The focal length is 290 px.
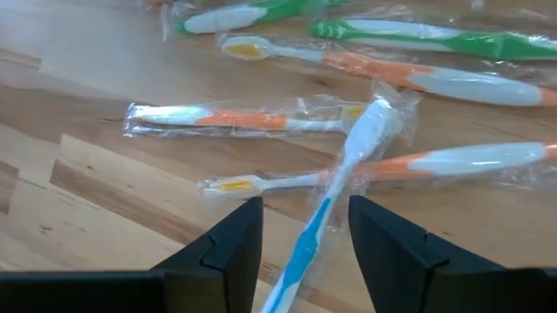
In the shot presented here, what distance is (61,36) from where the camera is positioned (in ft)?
0.818

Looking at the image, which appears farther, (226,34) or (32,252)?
(32,252)

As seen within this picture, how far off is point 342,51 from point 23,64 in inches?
11.27

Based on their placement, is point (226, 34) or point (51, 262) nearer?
point (226, 34)

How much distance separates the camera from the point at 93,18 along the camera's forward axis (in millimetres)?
238

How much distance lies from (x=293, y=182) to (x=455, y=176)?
8.4 centimetres

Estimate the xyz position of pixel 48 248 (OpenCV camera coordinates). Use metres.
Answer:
(-0.189, 0.076, 0.241)

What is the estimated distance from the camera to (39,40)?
259mm

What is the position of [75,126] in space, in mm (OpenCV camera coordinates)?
(-166, -24, 238)

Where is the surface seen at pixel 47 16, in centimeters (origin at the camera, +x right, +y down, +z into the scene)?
(-20.3, -12.3, 25.7)

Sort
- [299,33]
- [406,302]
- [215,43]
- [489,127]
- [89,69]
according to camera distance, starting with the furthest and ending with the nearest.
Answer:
[89,69], [215,43], [299,33], [489,127], [406,302]

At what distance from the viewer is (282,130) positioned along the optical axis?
0.581 feet

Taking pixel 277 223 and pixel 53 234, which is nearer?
pixel 277 223

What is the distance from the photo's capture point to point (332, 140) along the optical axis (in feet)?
0.547

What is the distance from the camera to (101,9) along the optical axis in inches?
9.26

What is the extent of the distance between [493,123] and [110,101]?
25.3cm

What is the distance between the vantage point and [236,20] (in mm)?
189

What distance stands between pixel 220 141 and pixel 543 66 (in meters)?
0.174

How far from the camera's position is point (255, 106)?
184mm

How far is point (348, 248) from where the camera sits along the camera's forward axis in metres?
0.161

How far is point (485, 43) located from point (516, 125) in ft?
0.140

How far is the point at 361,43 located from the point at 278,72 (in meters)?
0.051

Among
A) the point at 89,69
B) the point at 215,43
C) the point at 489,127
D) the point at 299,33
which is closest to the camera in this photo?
the point at 489,127
